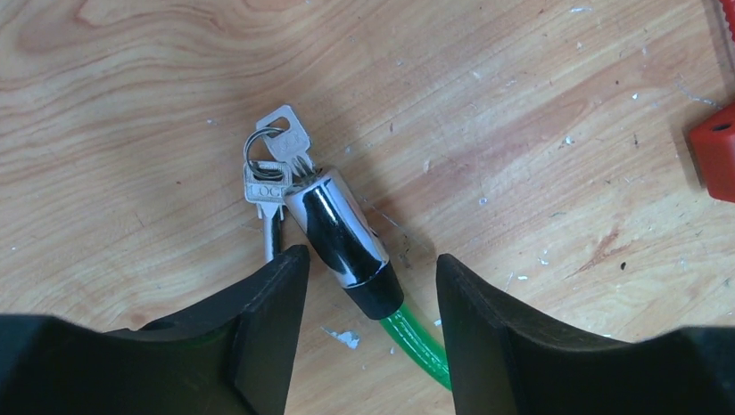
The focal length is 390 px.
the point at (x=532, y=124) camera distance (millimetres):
144
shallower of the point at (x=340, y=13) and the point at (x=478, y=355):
point at (x=478, y=355)
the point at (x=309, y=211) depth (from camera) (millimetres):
131
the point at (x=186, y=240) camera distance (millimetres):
147
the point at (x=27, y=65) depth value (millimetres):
126
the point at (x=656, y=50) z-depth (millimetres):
139
